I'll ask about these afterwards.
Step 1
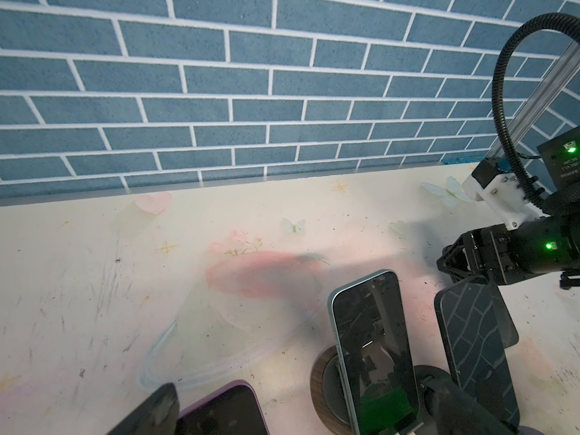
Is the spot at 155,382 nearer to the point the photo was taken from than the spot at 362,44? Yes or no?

Yes

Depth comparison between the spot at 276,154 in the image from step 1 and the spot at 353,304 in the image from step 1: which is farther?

It would be the spot at 276,154 in the image from step 1.

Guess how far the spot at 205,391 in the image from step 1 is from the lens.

Somewhere near 27.0 centimeters.

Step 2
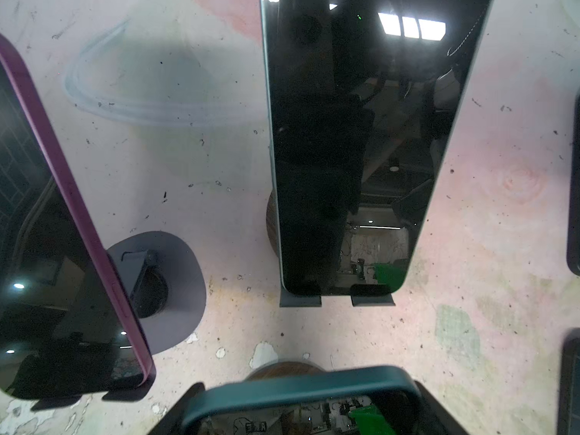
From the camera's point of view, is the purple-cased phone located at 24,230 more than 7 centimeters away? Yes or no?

Yes

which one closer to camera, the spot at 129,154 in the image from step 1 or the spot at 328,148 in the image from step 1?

The spot at 129,154 in the image from step 1 is the nearer one.

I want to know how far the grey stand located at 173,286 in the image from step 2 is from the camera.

19.6 centimeters, roughly.

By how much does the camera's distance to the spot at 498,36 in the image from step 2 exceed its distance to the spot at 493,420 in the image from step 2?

Something like 5.5 centimeters.

